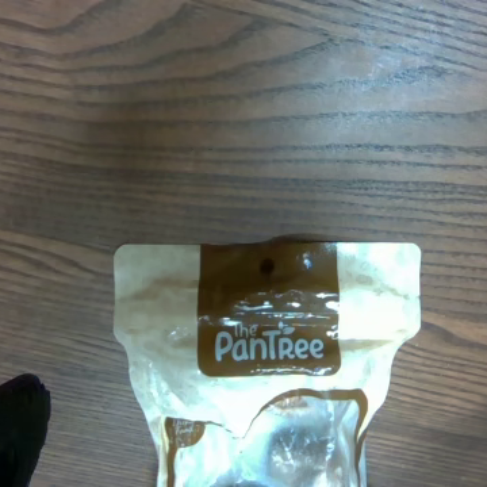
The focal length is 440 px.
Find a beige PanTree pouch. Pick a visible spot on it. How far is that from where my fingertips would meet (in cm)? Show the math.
Where the fingertips would meet: at (269, 400), depth ~ 9.5 cm
Beige PanTree pouch: at (264, 326), depth ~ 21.5 cm
Forward = object depth - fingertip depth = 21.5 - 9.5 = 12.0 cm
Right of the fingertips ~ -0.4 cm
Down from the fingertips ~ 0.6 cm
Total distance = sqrt(forward**2 + right**2 + down**2) = sqrt(12.0**2 + (-0.4)**2 + 0.6**2) = 12.0 cm
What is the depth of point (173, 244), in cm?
22.5
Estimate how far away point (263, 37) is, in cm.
19.7
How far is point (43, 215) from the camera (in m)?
0.22
